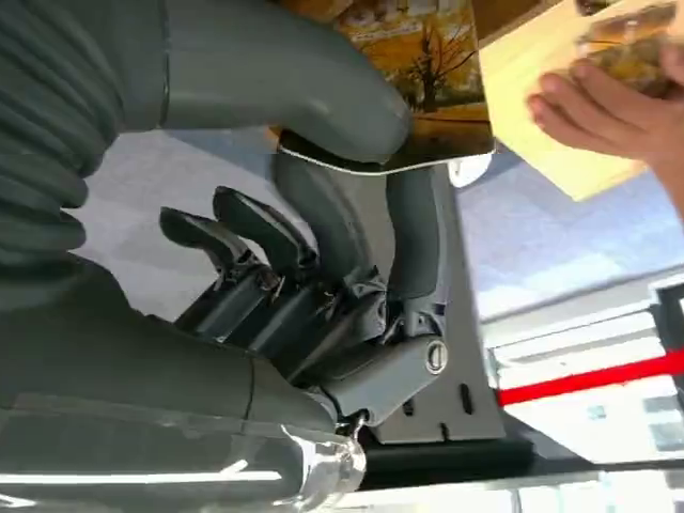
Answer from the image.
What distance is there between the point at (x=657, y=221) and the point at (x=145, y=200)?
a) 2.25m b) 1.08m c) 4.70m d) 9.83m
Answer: a) 2.25m
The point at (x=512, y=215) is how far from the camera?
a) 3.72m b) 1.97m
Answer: b) 1.97m
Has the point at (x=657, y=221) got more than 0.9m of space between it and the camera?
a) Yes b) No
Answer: a) Yes
